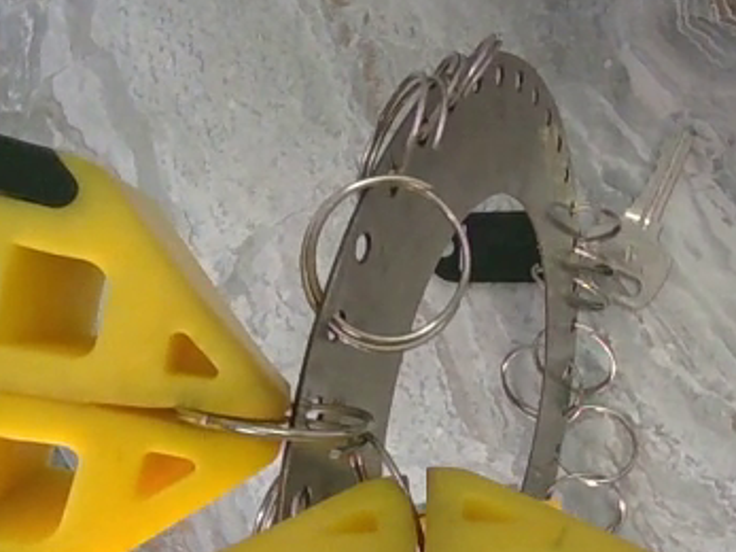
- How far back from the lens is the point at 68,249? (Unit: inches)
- 3.4 inches, roughly.
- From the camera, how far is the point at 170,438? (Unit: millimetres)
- It's roughly 93 millimetres from the lens.
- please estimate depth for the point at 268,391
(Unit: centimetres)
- Approximately 9.7 centimetres.
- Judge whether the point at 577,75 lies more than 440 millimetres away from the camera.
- No.
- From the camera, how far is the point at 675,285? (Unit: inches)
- Roughly 8.9 inches from the viewpoint.
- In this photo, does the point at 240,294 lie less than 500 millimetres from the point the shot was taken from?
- Yes.
